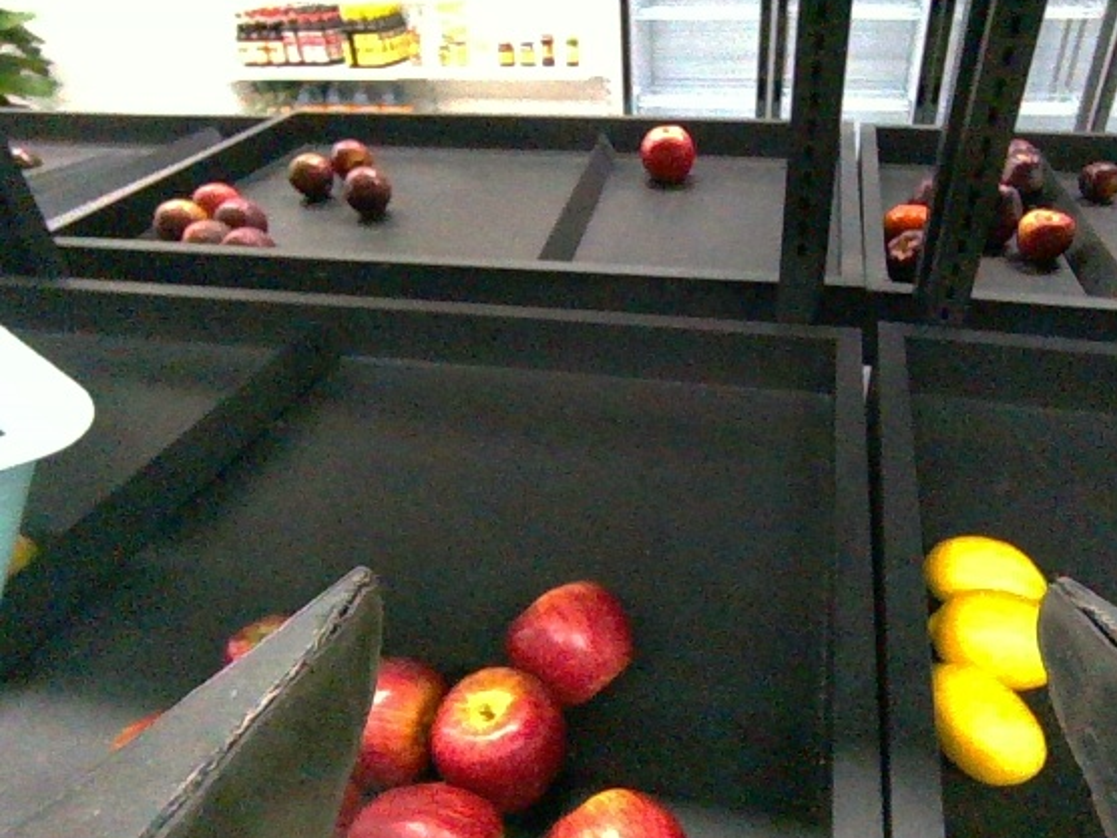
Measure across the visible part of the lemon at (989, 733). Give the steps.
Real span: about 6.6 cm
Endpoints: (989, 676), (989, 784)
Apparent span = 784 - 676 = 108 px
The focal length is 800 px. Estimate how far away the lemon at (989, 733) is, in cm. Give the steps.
Distance from the camera = focal length * real span / apparent span = 800 * 6.6 / 108 = 48.9 cm
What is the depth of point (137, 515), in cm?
70.9
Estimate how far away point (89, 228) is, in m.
1.227
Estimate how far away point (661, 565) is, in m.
0.670
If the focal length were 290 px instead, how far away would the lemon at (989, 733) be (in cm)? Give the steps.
Distance from the camera = focal length * real span / apparent span = 290 * 6.6 / 108 = 17.7 cm
